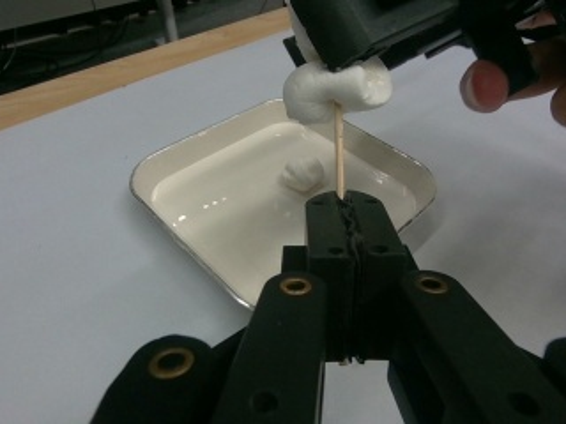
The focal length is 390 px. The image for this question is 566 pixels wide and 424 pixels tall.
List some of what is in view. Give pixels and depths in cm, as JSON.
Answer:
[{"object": "tray", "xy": [195, 257], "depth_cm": 19.8}]

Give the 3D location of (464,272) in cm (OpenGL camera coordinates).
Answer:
(10.3, -3.5, -21.1)

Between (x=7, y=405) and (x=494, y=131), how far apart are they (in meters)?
0.35

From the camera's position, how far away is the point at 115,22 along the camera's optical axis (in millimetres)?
1876

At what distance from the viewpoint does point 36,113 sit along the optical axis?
1.176 feet

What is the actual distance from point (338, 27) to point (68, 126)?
0.29 meters

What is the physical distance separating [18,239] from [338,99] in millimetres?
220

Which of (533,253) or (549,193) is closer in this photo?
(533,253)

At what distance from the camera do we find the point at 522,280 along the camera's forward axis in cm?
20.7

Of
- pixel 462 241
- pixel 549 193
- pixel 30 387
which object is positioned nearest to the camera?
pixel 30 387

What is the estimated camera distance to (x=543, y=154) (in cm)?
28.5

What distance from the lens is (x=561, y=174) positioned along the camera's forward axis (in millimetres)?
270

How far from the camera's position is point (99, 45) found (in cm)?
176.6

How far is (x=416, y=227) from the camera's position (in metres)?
0.23

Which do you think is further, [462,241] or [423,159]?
[423,159]

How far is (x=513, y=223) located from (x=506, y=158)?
69mm

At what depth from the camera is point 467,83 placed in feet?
0.48

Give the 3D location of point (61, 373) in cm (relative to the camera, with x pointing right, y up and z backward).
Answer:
(-9.9, -7.3, -17.6)
